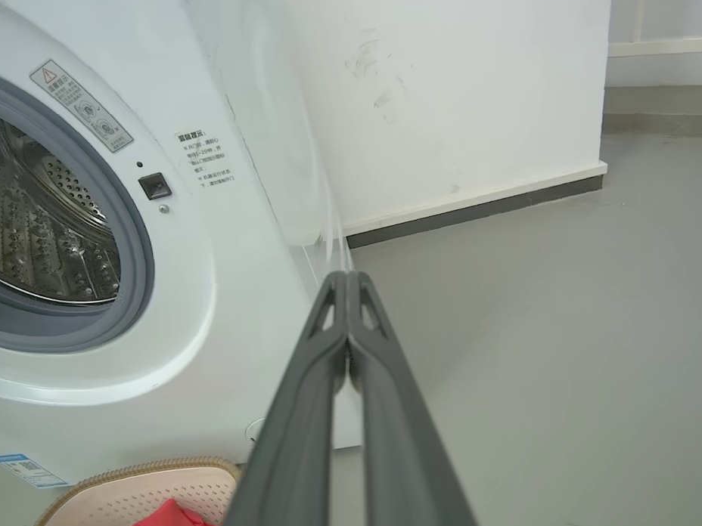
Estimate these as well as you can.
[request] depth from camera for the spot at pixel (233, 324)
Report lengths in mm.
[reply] 419 millimetres.
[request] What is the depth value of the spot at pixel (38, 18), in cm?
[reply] 24.7 centimetres.
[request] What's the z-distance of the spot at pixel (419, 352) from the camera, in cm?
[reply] 72.6 centimetres.
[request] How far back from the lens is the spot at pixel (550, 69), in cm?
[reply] 84.7 centimetres.
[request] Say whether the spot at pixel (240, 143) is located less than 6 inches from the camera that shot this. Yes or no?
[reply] No.
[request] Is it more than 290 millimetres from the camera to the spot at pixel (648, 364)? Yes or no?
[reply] Yes.
